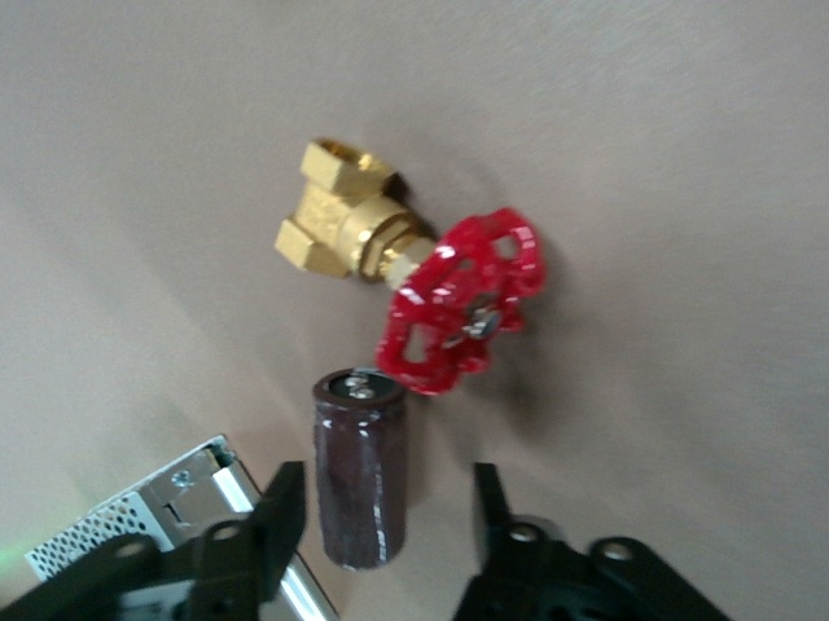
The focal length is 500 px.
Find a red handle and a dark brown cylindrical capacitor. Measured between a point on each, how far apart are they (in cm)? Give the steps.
Red handle: pixel (461, 296), depth ≈ 10.8 cm
Dark brown cylindrical capacitor: pixel (360, 408), depth ≈ 14.7 cm
Offset in the image plane ≈ 4.1 cm
Depth offset = 14.7 - 10.8 = 3.9 cm
Straight-line distance = √(offset in the image plane² + depth offset²) = √(4.1² + 3.9²) = 5.7 cm
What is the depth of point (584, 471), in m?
0.153
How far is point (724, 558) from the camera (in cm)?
14.4
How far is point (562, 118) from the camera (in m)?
0.128
